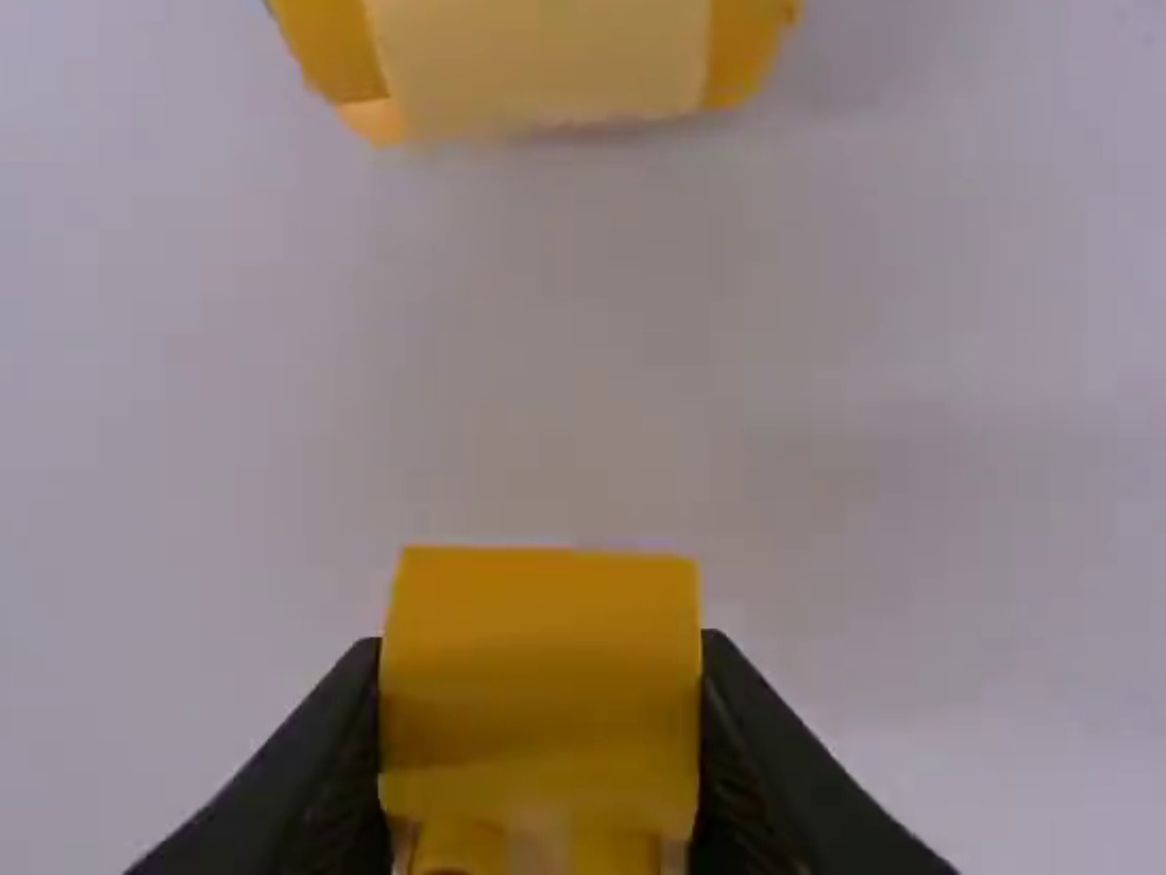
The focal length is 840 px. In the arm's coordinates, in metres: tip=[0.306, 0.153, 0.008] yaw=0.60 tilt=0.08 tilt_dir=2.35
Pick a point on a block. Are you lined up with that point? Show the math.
Block: at (542, 684)
Where the gripper would land: (548, 680)
Offset right in the image ≈ 0.000 m
Offset up in the image ≈ 0.010 m
Image right, in the arm's axes = (cos(yaw), sin(yaw)) = (cos(0.60), sin(0.60)) = (0.825, 0.565)
Image up, in the arm's axes = (-sin(yaw), cos(yaw)) = (-0.565, 0.825)
Move = offset right × image right + offset up × image up = 0.000 × (0.825, 0.565) + 0.010 × (-0.565, 0.825) = (-0.006, 0.008) m
Goal = tip + move = (0.306, 0.153) + (-0.006, 0.008) = (0.300, 0.161) m
Distance to move = √((-0.006)² + 0.008²) = 0.010 m
Lined up (within 0.02 m)? 0.010 < 0.02, so yes
